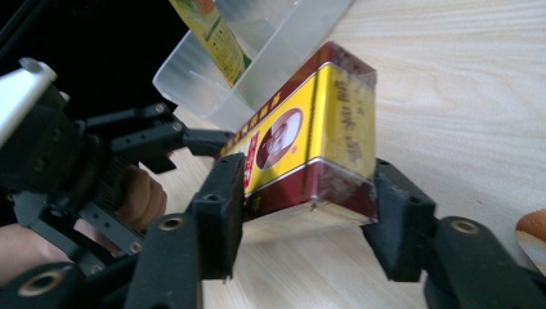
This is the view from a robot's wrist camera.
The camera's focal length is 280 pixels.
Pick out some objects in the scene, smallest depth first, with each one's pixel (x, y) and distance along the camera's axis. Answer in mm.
1. yellow green packet: [201, 17], 266 mm
2. clear plastic container: [280, 36], 271 mm

